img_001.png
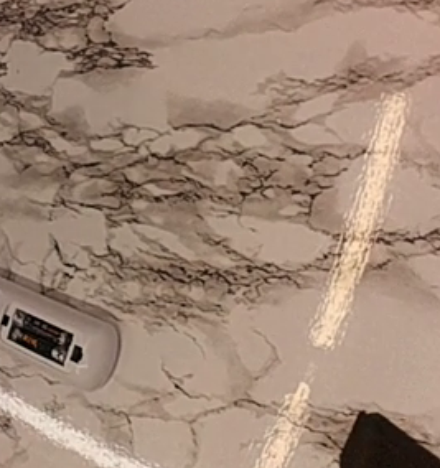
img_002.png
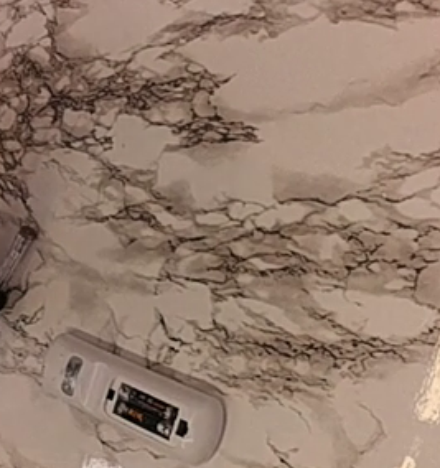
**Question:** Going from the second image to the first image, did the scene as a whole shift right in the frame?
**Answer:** no

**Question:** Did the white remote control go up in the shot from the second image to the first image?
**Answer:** yes

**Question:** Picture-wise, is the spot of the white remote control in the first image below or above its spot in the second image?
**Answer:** above

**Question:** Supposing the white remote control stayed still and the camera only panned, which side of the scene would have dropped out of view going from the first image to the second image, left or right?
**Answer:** right

